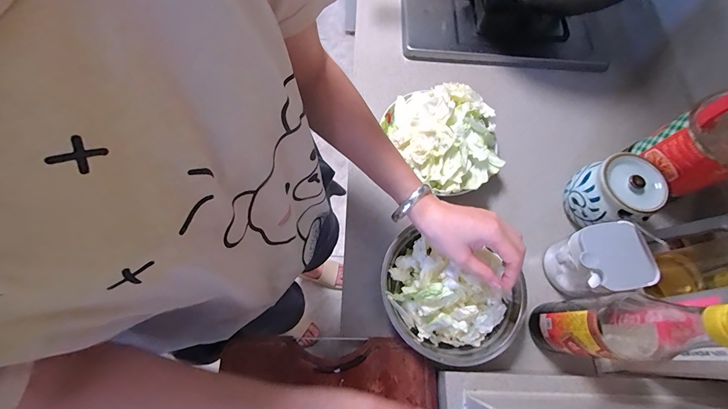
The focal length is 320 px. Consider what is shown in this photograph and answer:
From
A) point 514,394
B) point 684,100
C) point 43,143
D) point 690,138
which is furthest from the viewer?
point 684,100

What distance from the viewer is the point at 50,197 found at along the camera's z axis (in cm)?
14.5

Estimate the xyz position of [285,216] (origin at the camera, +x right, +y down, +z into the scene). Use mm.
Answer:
(-83, 12, 340)

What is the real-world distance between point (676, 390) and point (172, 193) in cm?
59.7

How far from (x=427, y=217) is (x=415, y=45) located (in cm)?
41.8

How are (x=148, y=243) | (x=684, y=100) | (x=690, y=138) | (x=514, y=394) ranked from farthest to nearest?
1. (x=684, y=100)
2. (x=690, y=138)
3. (x=514, y=394)
4. (x=148, y=243)

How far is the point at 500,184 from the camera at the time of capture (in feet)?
1.742

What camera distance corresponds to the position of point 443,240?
0.343 m

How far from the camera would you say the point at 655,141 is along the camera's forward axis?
0.492 m

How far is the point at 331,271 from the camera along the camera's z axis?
1269mm

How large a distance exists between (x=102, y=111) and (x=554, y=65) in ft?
2.491

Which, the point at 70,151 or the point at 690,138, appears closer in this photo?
the point at 70,151

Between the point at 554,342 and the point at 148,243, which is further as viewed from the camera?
the point at 554,342

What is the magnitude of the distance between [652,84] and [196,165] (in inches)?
32.14

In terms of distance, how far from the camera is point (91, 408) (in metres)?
0.257

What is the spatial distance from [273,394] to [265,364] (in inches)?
3.77

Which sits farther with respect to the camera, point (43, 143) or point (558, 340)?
point (558, 340)

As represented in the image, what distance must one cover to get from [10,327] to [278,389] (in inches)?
8.07

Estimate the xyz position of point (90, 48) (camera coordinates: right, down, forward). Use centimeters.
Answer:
(-12.1, -6.9, 14.2)

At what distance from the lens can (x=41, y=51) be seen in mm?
132

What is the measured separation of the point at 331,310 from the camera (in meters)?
1.264

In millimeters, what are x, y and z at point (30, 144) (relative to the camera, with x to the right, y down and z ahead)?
(-142, -26, 137)

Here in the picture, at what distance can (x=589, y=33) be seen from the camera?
2.196 ft
